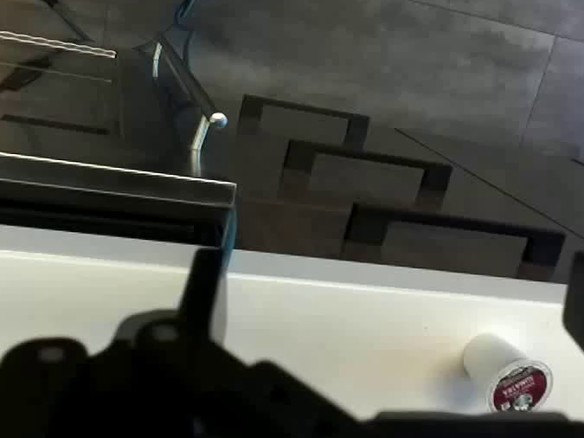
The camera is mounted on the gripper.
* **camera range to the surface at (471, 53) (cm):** 113.9
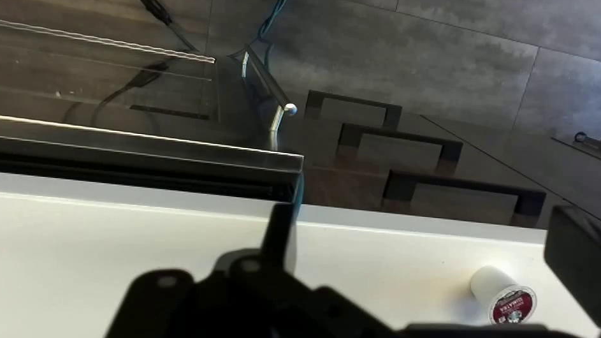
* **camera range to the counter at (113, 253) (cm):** 38.6
